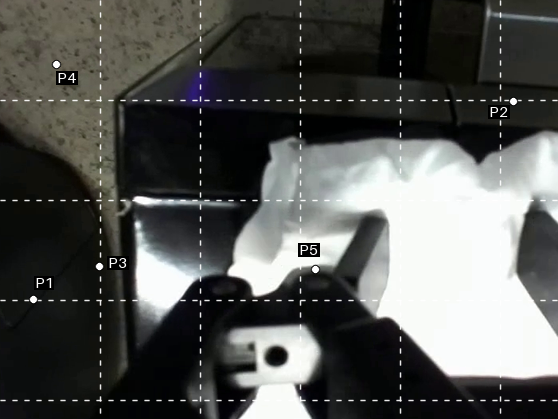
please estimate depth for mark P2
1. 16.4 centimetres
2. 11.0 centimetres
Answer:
1.
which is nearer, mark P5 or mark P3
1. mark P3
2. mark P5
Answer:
2.
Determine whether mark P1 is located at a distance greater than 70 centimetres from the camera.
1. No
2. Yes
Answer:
1.
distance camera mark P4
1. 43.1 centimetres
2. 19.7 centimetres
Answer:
1.
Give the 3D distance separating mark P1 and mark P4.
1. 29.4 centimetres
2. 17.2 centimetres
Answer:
2.
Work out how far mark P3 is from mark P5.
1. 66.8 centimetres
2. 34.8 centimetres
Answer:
2.
